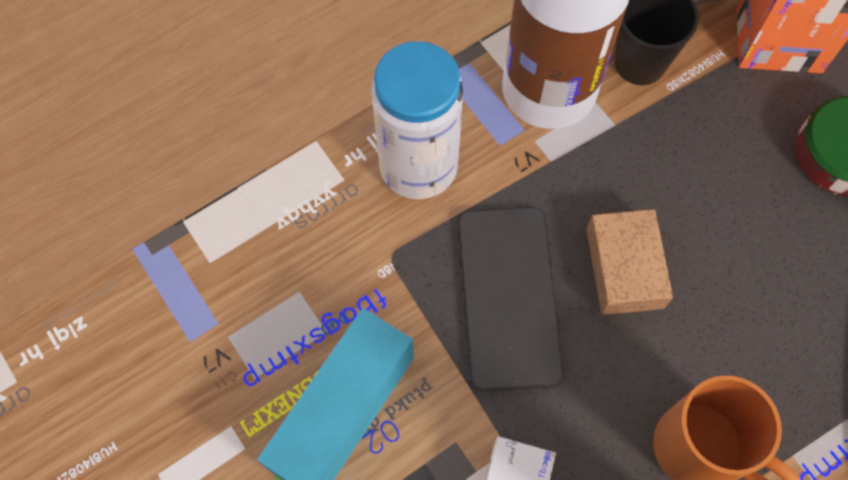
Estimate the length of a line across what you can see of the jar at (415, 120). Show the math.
Actual span ≈ 6.5 cm
Opposite edges: (375, 120), (460, 120)
Apparent span = 460 - 375 = 85 px
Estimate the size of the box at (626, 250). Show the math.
Actual span ≈ 8.3 cm
Opposite edges: (620, 212), (637, 310)
Apparent span = sqrt((637 - 620)^2 + (310 - 212)^2) = 99 px
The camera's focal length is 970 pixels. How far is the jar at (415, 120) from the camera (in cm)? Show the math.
Distance = focal length * actual span / apparent span = 970 * 6.5 / 85 = 74.2 cm
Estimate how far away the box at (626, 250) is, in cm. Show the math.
Distance = focal length * actual span / apparent span = 970 * 8.3 / 99 = 81.3 cm
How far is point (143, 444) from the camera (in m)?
0.775
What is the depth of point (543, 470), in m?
0.729
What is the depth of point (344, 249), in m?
0.835
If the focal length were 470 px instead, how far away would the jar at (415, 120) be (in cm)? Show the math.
Distance = focal length * actual span / apparent span = 470 * 6.5 / 85 = 35.9 cm
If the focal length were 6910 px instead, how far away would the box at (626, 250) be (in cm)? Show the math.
Distance = focal length * actual span / apparent span = 6910 * 8.3 / 99 = 579.3 cm
